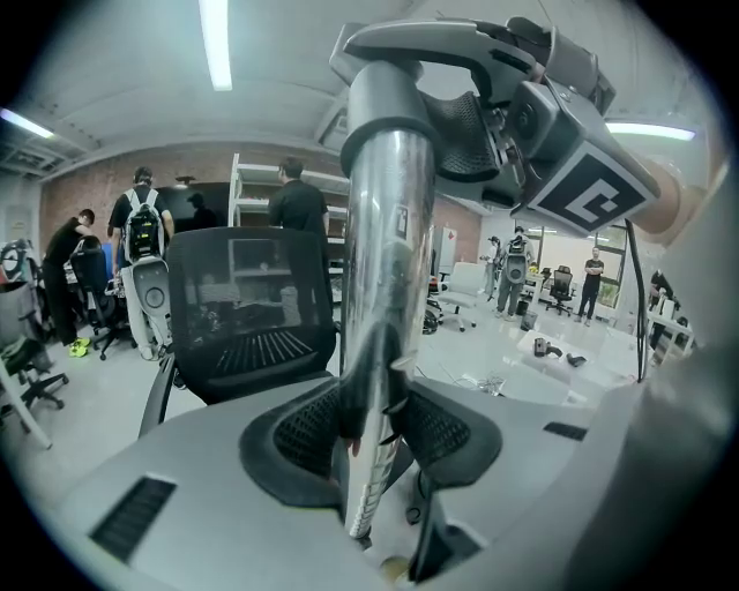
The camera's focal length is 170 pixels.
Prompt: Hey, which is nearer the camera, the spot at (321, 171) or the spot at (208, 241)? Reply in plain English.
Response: That's the spot at (208, 241).

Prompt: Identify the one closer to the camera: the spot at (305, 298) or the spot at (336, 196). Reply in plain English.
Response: Going with the spot at (305, 298).

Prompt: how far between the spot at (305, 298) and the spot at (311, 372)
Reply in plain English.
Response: They're about 29.7 cm apart.

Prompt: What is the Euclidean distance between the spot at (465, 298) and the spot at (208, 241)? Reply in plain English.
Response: They're about 270.9 cm apart.

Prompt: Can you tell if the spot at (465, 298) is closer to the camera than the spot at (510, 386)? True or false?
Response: false

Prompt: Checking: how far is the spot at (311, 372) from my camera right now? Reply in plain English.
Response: The camera is 63.7 cm from the spot at (311, 372).

